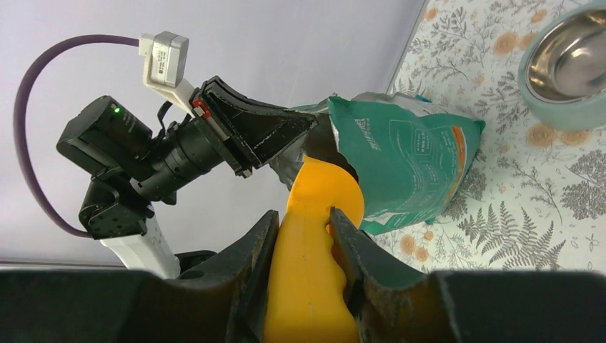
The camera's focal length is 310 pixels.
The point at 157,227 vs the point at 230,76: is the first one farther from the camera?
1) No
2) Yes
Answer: 1
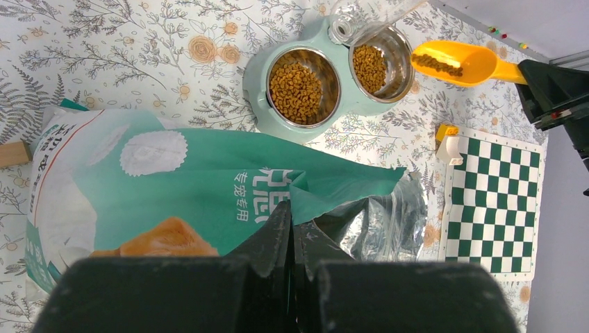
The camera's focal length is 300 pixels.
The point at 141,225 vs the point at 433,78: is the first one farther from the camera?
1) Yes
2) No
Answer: 2
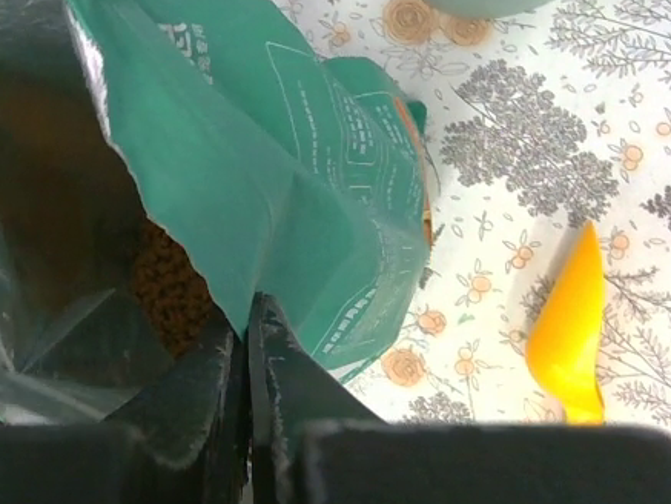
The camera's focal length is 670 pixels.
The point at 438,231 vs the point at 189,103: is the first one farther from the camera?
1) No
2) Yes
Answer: 2
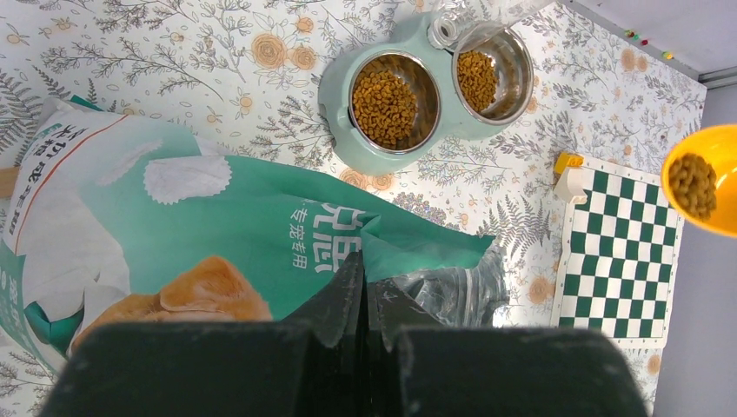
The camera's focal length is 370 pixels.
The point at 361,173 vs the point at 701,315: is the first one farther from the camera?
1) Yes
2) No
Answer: 2
